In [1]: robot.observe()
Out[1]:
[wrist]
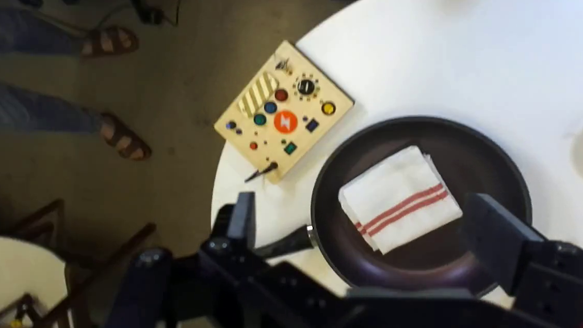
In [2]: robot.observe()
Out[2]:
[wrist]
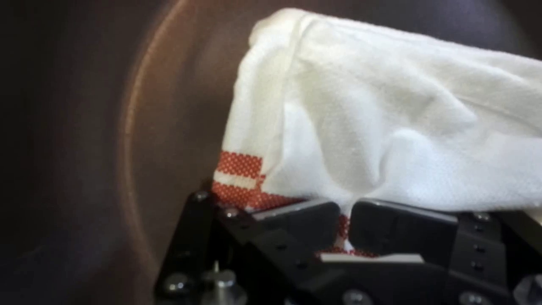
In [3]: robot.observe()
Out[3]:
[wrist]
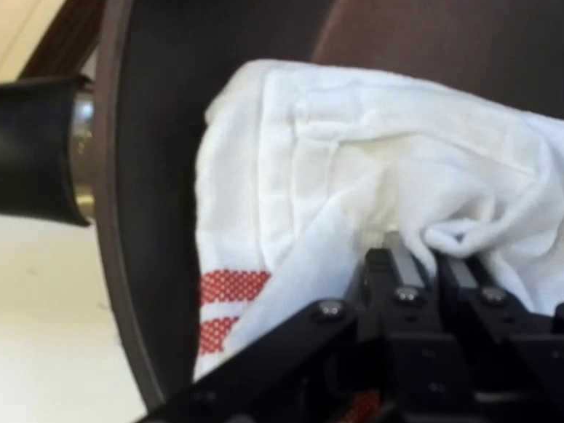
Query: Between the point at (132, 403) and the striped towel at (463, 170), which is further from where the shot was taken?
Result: the point at (132, 403)
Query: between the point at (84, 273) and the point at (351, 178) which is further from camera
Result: the point at (84, 273)
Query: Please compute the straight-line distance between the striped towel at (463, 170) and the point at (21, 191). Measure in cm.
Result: about 12.2 centimetres
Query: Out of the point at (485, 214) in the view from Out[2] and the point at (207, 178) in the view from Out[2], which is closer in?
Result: the point at (485, 214) in the view from Out[2]
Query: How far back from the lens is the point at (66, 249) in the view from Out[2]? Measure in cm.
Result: about 13.5 centimetres
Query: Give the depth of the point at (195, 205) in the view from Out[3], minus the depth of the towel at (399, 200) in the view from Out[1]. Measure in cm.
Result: -43.8 centimetres
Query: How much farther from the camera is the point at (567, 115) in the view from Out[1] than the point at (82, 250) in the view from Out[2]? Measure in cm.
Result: 40.9 centimetres
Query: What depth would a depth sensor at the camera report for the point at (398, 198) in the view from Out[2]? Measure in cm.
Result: about 12.1 centimetres
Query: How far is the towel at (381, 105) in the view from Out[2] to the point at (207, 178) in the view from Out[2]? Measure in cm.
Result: about 8.6 centimetres
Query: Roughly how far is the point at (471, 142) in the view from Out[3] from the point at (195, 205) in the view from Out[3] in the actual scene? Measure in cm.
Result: about 8.4 centimetres
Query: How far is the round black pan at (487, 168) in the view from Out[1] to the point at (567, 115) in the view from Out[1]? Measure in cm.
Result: about 12.8 centimetres
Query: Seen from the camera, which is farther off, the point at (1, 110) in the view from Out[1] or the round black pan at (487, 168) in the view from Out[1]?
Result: the point at (1, 110) in the view from Out[1]
